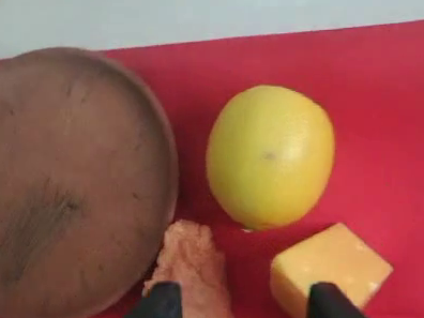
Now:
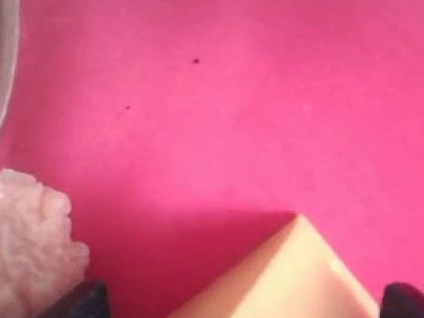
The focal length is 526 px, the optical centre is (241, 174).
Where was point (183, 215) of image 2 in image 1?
[268, 229]
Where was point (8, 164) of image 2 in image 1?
[182, 218]
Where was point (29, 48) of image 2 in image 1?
[184, 162]
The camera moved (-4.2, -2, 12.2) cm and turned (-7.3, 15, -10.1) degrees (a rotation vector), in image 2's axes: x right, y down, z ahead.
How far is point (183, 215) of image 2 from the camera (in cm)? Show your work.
Match in image 1: (268, 229)
Lens distortion: small
With the camera's turn undone = (268, 229) rotated by (7.3, -15, 10.1) degrees = (125, 154)
Disparity in y = 154 − 215 = -61 px
Pixels from centre = 154 − 174 = -20 px
Depth = (focal length × move down − pixels from centre × move ahead) / disparity = (526 × (-2) − (-20) × 12.2) / (-61) = (-1052 − (-244)) / (-61) = -808 / (-61) = 13.2 cm
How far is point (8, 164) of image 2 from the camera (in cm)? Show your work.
Match in image 1: (182, 218)
Lens distortion: small
With the camera's turn undone = (182, 218) rotated by (7.3, -15, 10.1) degrees = (34, 127)
Disparity in y = 127 − 164 = -37 px
Pixels from centre = 127 − 174 = -47 px
Depth = (focal length × move down − pixels from centre × move ahead) / disparity = (526 × (-2) − (-47) × 12.2) / (-37) = (-1052 − (-573.4)) / (-37) = -478.6 / (-37) = 12.9 cm
